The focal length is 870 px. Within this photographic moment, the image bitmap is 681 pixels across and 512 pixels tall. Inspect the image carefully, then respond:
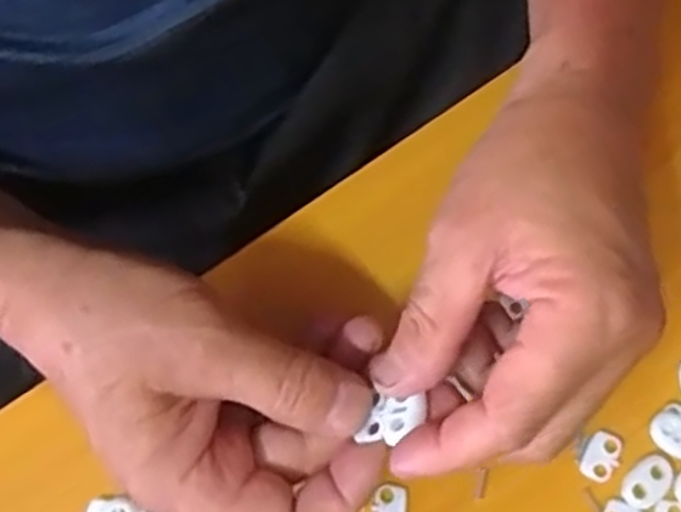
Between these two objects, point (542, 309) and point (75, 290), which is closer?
point (542, 309)

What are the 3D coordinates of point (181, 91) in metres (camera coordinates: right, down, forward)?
(-0.072, -0.077, 0.408)

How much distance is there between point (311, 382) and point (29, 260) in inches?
3.98

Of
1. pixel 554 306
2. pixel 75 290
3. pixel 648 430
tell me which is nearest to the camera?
pixel 554 306

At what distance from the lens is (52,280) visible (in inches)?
11.64

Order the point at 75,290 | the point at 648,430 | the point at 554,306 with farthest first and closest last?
1. the point at 648,430
2. the point at 75,290
3. the point at 554,306

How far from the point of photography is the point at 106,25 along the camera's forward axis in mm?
345

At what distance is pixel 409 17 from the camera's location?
445mm

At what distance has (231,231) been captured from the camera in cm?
42.7

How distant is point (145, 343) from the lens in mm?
281

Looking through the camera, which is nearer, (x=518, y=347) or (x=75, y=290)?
(x=518, y=347)

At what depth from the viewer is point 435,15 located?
45.2cm

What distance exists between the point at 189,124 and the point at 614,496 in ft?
0.813

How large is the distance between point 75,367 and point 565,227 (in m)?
0.160

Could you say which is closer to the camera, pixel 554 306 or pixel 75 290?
pixel 554 306

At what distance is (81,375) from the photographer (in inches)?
11.40

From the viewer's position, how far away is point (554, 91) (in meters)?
0.278

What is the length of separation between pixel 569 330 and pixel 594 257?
0.075 feet

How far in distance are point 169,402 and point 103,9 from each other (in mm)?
156

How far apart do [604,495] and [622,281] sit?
4.89 inches

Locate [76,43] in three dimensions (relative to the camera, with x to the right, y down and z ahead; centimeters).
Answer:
(-10.1, -8.3, 34.7)

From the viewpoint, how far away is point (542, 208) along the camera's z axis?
25.7 centimetres

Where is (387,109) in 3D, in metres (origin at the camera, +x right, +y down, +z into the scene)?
(0.025, -0.076, 0.446)
